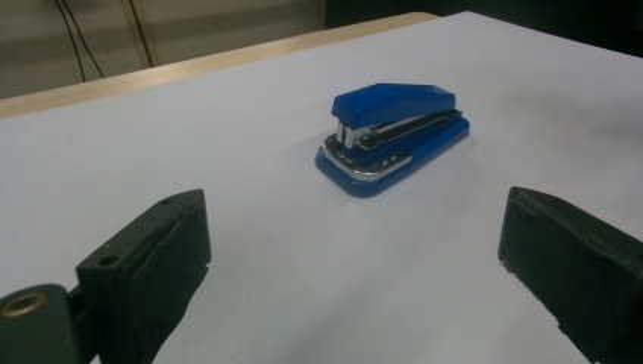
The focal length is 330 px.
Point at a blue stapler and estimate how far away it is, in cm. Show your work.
Location: (402, 123)
Edge pixels: (320, 167), (444, 91)
Apparent span = sqrt((444 - 320)**2 + (167 - 91)**2) = 145 px
Physical span ~ 11.0 cm
Distance from the camera = focal length * physical span / apparent span = 330 * 11.0 / 145 = 25.0 cm
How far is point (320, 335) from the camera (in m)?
0.152
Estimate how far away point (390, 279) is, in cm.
17.5
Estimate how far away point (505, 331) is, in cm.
15.6
